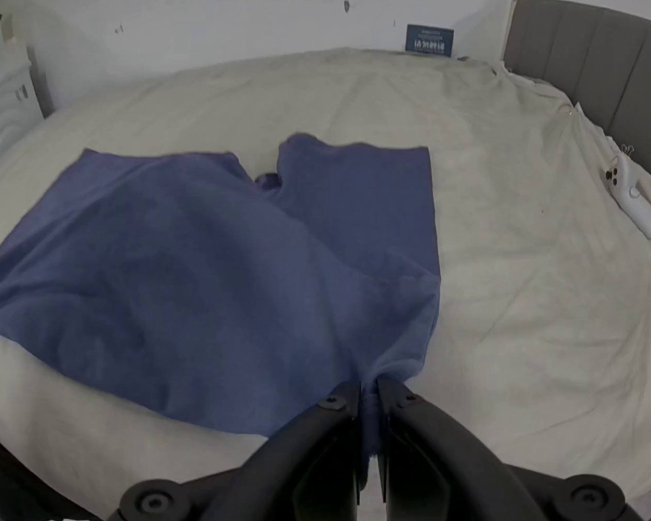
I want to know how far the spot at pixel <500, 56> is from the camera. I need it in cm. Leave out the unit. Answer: 80.4
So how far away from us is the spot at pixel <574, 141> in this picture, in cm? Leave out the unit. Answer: 34.2
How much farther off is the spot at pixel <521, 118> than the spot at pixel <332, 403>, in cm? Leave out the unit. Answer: 31.1
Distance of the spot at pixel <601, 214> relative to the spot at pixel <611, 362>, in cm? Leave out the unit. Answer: 20.4
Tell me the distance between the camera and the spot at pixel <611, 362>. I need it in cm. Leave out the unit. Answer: 15.1
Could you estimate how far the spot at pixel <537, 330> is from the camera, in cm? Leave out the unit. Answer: 18.2
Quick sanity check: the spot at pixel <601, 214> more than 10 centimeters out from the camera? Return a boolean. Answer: true
